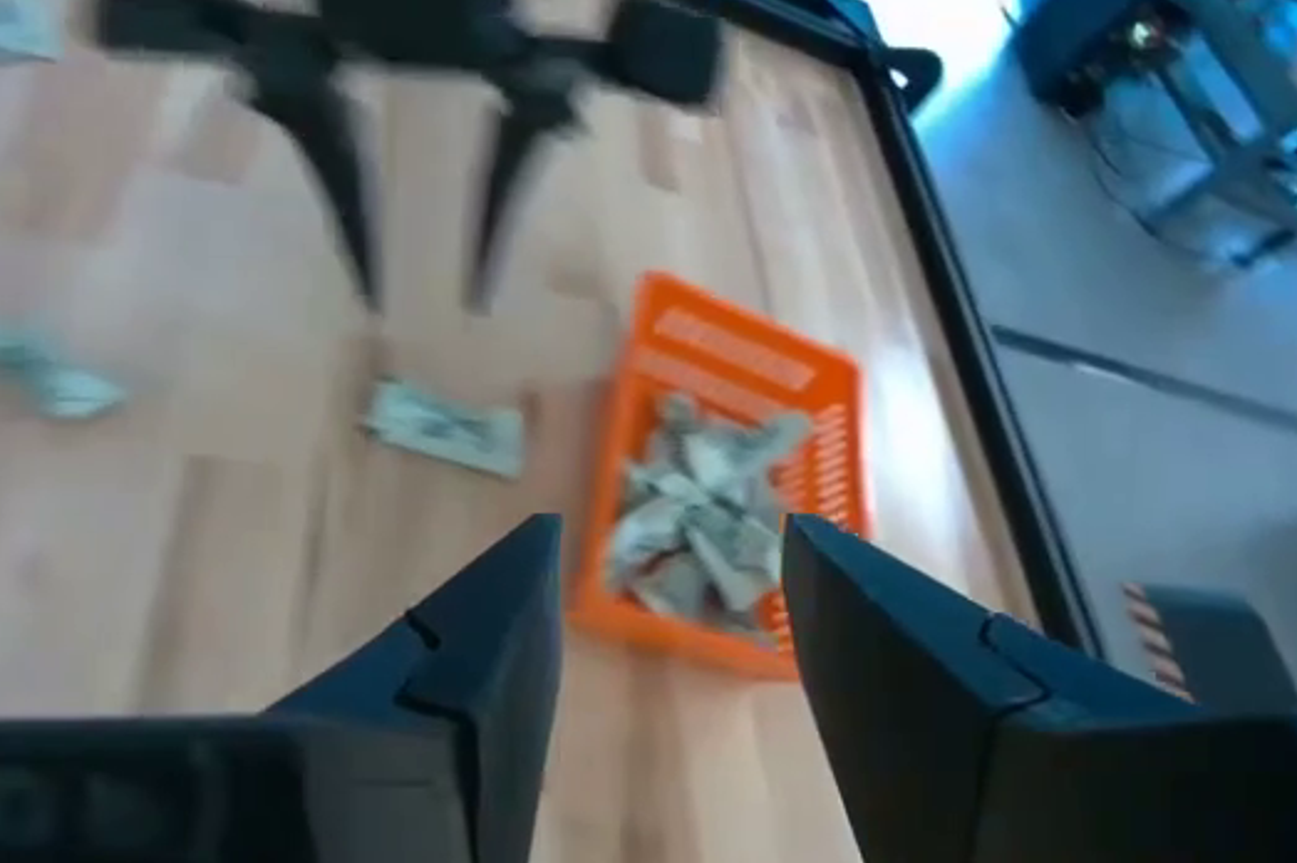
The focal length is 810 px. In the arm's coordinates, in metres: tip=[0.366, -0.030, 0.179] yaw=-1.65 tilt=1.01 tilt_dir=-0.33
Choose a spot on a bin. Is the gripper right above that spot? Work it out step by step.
Bin: pixel (722, 484)
Where the gripper would land: (427, 796)
Gap right in the image ≈ 0.103 m
Gap up in the image ≈ 0.124 m
Image right, in the arm's axes = (cos(yaw), sin(yaw)) = (cos(-1.65), sin(-1.65)) = (-0.079, -0.997)
Image up, in the arm's axes = (-sin(yaw), cos(yaw)) = (0.997, -0.079)
Move = gap right * image right + gap up * image up = 0.103 * (-0.079, -0.997) + 0.124 * (0.997, -0.079) = (0.115, -0.112) m
Target = tip + move = (0.366, -0.030) + (0.115, -0.112) = (0.481, -0.142) m
Distance to move = sqrt(0.115^2 + (-0.112)^2) = 0.161 m
Lined up (within 0.02 m)? 0.161 >= 0.02, so no
